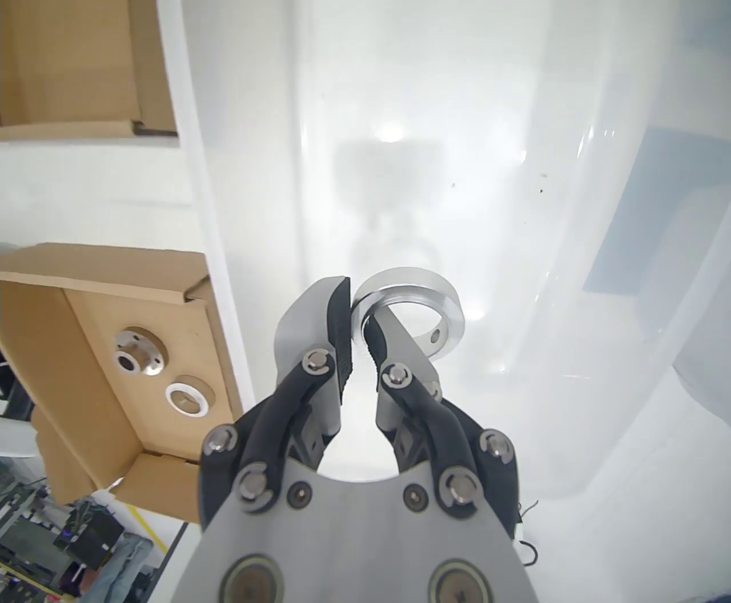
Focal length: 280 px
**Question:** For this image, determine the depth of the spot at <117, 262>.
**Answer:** 193 millimetres

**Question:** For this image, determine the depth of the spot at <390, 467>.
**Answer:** 310 millimetres

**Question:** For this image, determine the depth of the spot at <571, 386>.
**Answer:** 231 millimetres

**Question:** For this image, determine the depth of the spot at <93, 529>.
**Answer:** 2229 millimetres

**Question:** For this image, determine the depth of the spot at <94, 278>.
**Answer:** 167 millimetres

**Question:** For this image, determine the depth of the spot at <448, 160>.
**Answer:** 167 millimetres

